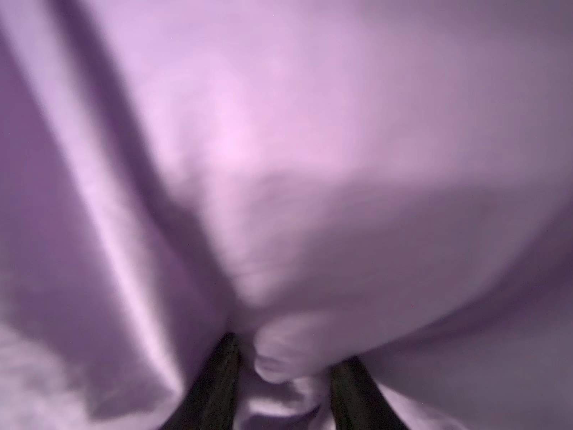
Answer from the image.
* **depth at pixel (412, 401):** 88 millimeters
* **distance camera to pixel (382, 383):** 88 millimeters
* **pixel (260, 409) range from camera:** 89 millimeters
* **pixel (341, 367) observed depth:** 82 millimeters
